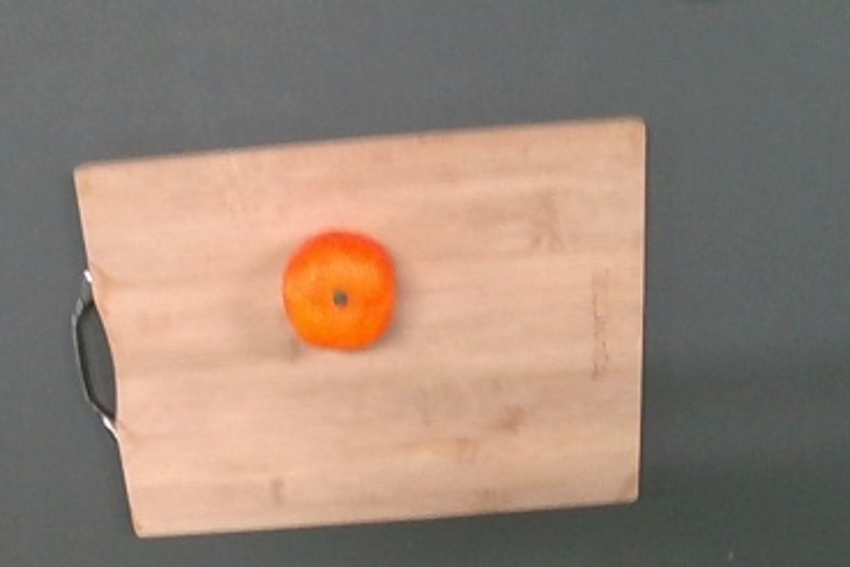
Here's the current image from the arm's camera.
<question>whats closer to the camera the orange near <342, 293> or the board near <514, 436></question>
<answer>The orange is closest.</answer>
